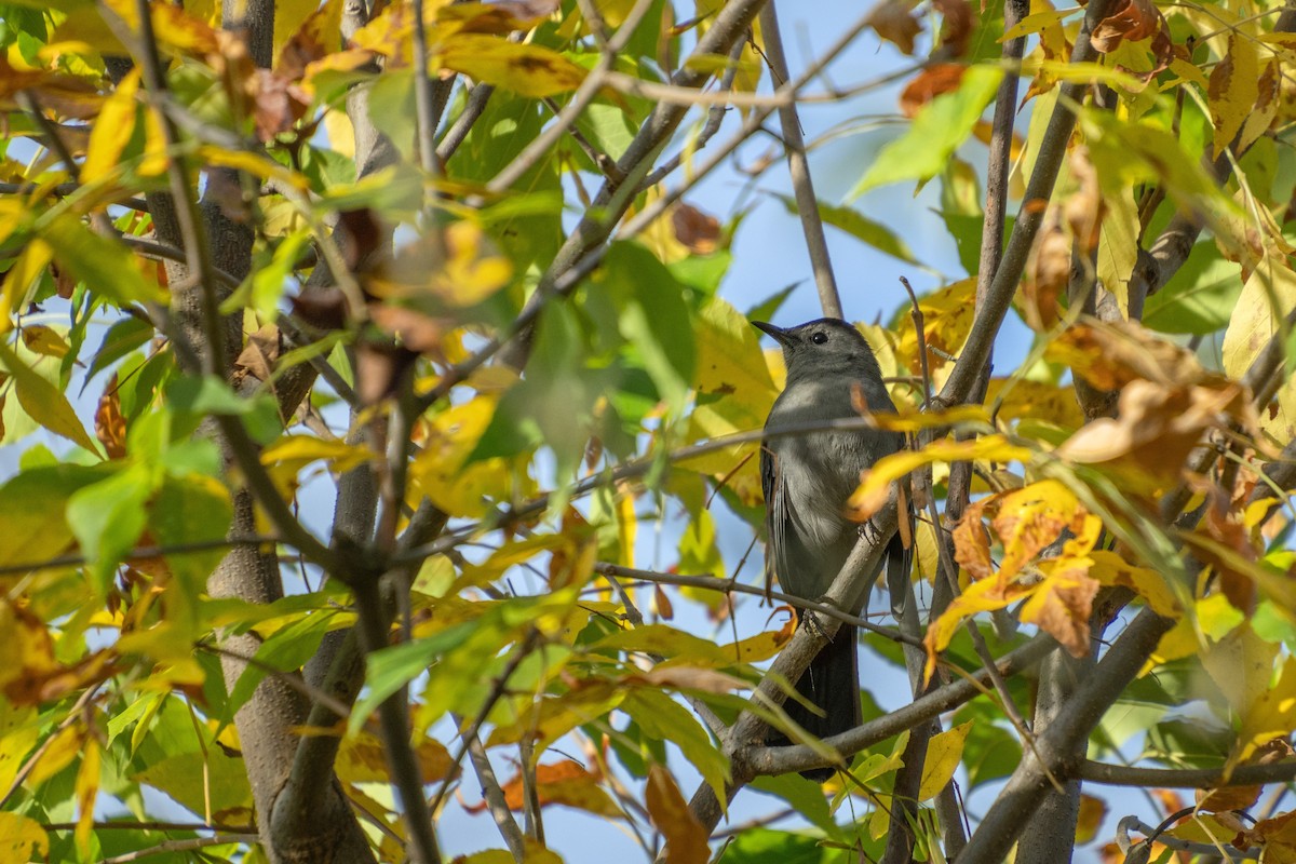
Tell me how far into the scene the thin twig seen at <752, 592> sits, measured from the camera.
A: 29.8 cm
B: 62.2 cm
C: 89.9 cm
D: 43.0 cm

C: 89.9 cm

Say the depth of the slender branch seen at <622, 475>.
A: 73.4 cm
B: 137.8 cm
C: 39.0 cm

A: 73.4 cm

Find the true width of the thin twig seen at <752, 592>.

0.4 cm.

